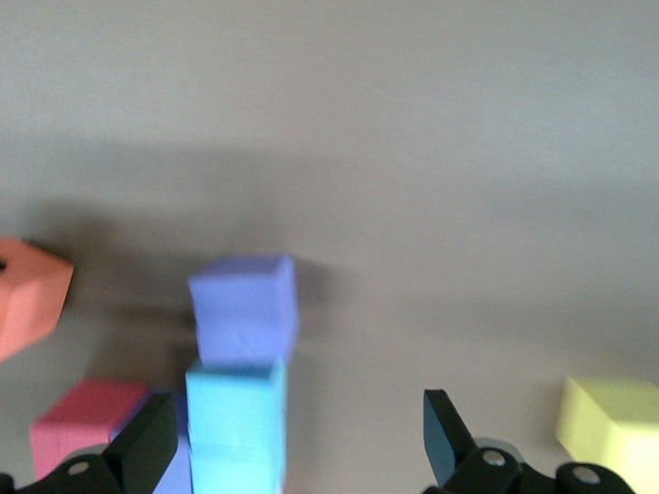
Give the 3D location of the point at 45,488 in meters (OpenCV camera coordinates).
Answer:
(-0.068, 0.058, 0.100)

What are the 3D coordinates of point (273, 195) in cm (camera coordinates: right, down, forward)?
(-4.2, -3.8, 31.4)

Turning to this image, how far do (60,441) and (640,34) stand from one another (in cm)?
47.9

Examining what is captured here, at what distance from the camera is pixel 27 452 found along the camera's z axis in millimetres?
386

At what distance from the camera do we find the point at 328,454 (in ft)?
1.196

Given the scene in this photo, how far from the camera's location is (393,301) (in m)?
0.327

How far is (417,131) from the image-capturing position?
0.970ft

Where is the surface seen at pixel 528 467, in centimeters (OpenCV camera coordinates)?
(5.0, 5.6, 10.5)

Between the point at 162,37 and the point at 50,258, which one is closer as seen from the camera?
the point at 162,37

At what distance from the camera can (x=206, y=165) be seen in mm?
312

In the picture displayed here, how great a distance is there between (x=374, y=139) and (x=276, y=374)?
0.186 m

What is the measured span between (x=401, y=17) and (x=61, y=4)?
0.780ft

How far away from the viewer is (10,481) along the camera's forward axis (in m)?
0.100

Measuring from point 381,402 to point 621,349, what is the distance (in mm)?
191

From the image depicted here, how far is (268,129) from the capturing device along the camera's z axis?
0.303 metres

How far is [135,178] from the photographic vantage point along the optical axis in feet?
1.042

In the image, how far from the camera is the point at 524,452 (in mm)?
347

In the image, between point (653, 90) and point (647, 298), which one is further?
point (647, 298)

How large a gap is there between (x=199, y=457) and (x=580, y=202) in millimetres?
329

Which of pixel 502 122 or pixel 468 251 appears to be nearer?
pixel 502 122

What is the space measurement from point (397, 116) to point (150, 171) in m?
0.188
